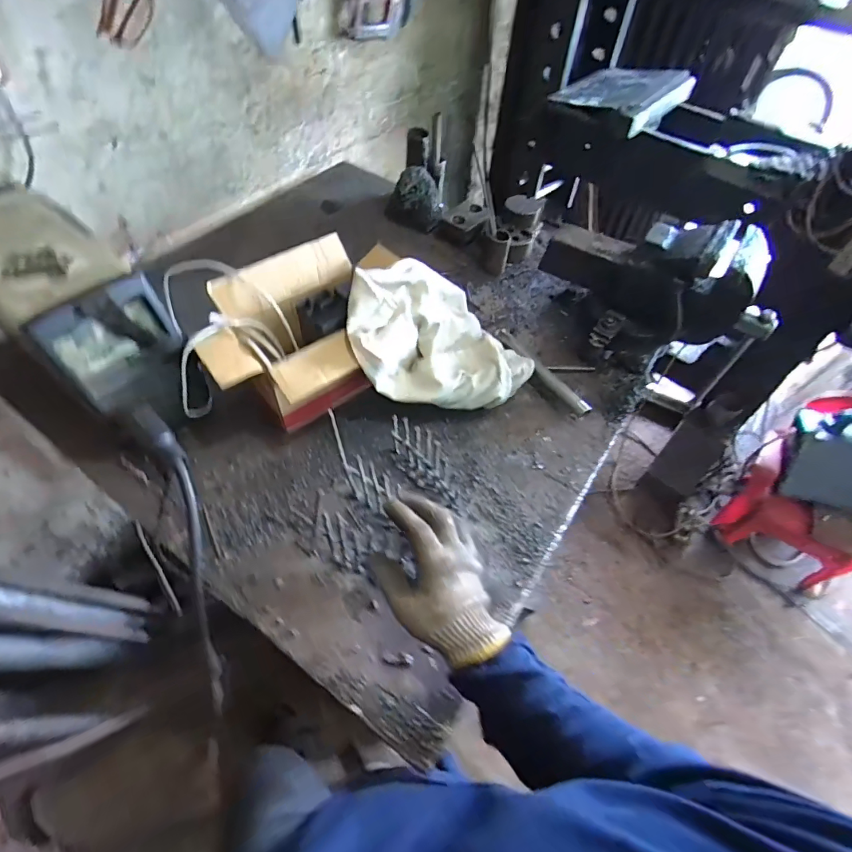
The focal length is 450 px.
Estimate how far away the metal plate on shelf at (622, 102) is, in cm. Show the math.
Endpoints: (548, 98), (684, 102)
True size: about 38.8 cm
Size in pixels = sqrt((684 - 548)^2 + (102 - 98)^2) = 136 px
Depth = focal length * true size / size in pixels = 450 * 38.8 / 136 = 128.4 cm
